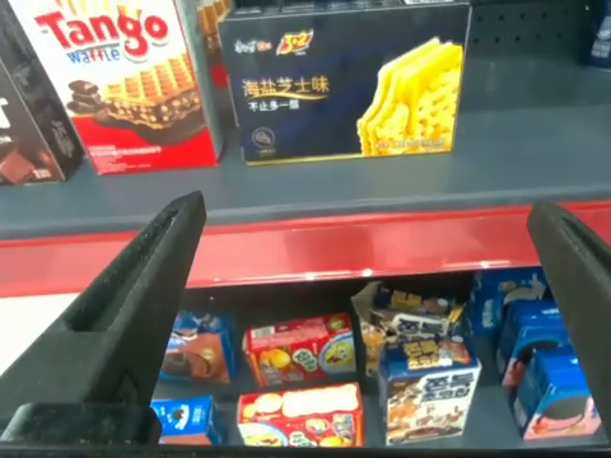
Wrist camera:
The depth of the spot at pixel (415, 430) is 0.519 m.
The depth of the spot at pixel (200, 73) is 0.289 m.
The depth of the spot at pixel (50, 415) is 0.066 m.
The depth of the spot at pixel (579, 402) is 0.465 m.
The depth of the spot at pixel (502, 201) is 0.269 m.
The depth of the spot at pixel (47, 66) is 0.284 m.
